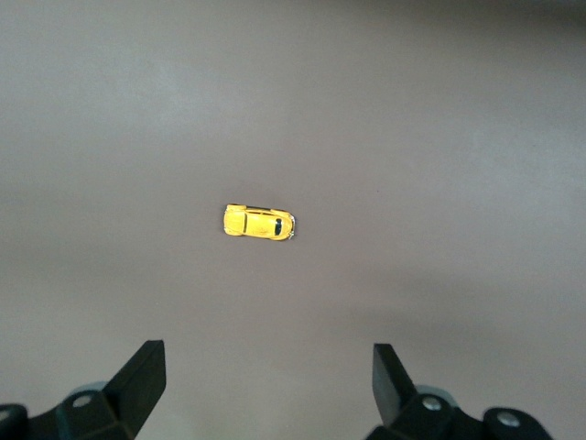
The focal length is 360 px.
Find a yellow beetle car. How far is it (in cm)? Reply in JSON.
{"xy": [243, 220], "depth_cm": 53.2}
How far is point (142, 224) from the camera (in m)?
0.57
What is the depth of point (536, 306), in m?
0.57
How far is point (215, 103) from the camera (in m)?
0.54
